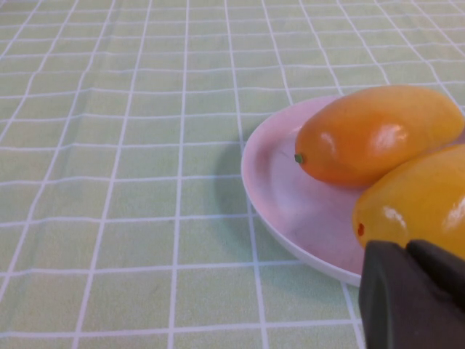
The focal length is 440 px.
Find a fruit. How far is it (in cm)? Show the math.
Position in the image: (378, 134)
Opposite edges: (302, 169), (443, 95)
Size in the image = √((443 − 302)² + (169 − 95)²) = 159 px
Physical size ≈ 10.3 cm
Depth = focal length × physical size ÷ size in the image = 440 × 10.3 ÷ 159 = 28.5 cm
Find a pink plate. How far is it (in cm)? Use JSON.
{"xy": [280, 197], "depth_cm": 29.2}
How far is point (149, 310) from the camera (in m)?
0.24
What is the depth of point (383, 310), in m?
0.08
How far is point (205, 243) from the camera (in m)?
0.27
